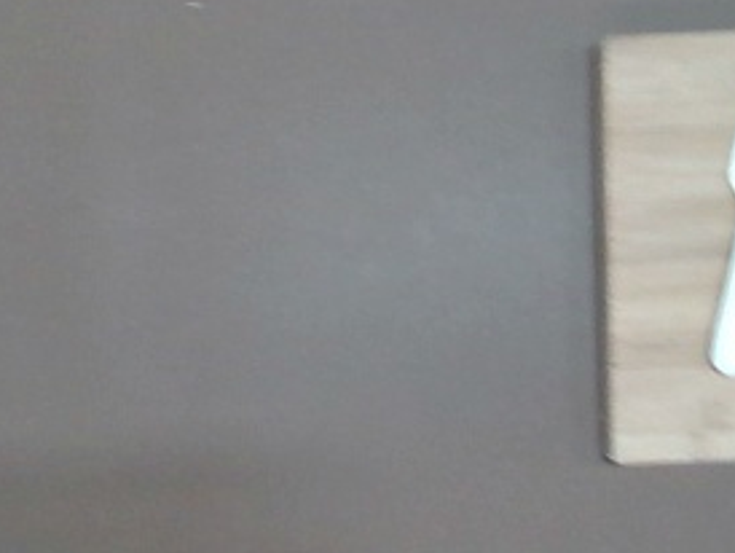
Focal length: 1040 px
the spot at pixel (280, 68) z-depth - 60.3 centimeters
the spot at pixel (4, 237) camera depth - 59.0 centimeters
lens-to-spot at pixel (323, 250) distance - 59.9 centimeters
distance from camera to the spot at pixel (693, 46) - 60.6 centimeters
